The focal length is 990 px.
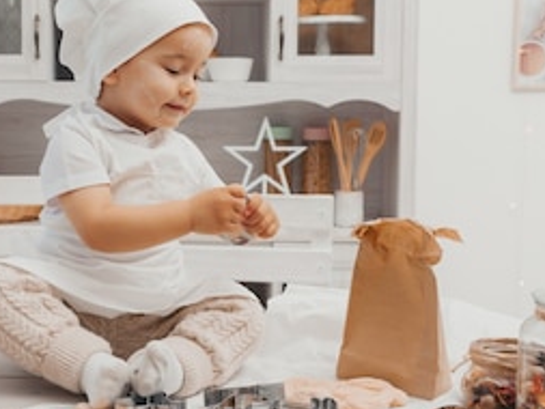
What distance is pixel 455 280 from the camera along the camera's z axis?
307 centimetres

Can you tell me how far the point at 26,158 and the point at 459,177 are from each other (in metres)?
1.29

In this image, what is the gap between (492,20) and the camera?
9.80 feet

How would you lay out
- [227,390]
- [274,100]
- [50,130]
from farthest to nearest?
[274,100] → [50,130] → [227,390]

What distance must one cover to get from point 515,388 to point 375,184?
193 centimetres

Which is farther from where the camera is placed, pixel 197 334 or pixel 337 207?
pixel 337 207

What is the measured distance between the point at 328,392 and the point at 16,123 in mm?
2022

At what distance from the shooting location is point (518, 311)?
10.2 feet

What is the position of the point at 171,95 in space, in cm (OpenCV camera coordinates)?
(-12, -13, 116)

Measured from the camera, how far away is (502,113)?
302 cm

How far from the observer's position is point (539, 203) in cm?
307

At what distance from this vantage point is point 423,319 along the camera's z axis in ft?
3.60

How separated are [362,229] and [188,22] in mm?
308

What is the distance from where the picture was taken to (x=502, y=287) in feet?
10.2

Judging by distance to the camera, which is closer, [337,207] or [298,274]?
[298,274]

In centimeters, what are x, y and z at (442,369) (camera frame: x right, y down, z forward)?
(18, 18, 110)

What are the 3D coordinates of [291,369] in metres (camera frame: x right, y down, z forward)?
(0.02, 0.19, 1.19)

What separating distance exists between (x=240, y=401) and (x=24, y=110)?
2.03 m

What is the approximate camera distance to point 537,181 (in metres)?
3.07

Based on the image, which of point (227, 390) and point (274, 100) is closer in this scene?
point (227, 390)

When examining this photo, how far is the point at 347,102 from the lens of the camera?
2.84 metres

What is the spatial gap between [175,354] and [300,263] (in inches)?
23.1

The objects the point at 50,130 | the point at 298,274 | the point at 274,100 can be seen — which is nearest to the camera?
the point at 50,130
